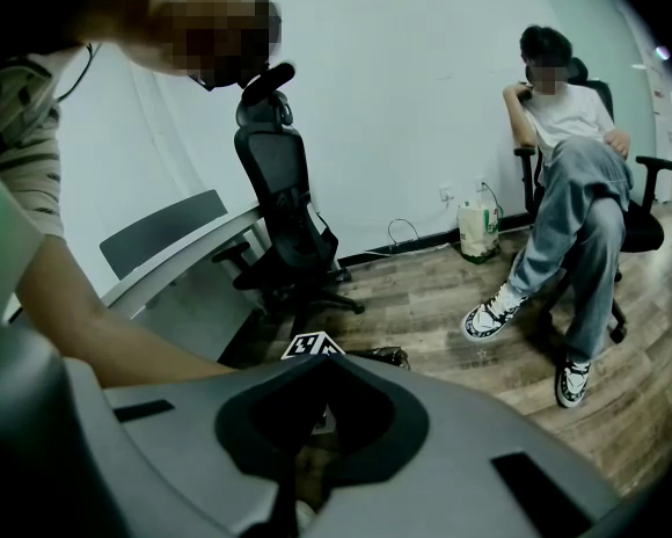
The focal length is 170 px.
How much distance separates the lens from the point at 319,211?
4.034 feet

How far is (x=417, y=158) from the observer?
3.059 ft

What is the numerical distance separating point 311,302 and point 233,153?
1208 millimetres

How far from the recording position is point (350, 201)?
115.7 centimetres

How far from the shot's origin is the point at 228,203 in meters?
1.193

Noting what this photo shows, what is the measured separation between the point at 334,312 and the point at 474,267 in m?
0.903

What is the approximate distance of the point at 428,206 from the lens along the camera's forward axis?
1.090m

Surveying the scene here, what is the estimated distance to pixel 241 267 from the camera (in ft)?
2.573

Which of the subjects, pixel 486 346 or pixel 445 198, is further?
pixel 445 198

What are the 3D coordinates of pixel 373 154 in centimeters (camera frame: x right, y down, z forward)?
(23.6, -70.6, 96.8)

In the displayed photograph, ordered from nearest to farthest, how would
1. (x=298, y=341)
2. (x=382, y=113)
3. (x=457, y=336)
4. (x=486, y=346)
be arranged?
(x=298, y=341) < (x=486, y=346) < (x=457, y=336) < (x=382, y=113)

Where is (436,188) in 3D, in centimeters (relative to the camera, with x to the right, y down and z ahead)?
(65.8, -52.7, 101.1)

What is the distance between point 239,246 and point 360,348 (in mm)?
730

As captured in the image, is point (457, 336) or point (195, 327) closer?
point (457, 336)

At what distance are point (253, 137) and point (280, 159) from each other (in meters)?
0.194

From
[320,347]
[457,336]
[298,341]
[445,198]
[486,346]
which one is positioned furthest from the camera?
[445,198]

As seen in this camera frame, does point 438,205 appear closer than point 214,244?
No

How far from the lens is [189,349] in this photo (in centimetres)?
77.5

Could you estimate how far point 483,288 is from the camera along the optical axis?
761 millimetres

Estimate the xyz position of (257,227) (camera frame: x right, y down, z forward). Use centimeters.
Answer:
(-63.7, -33.8, 134.1)

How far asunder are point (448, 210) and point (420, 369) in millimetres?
1026

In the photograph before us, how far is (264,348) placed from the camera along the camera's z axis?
100.8cm

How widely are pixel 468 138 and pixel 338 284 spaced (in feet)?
4.351
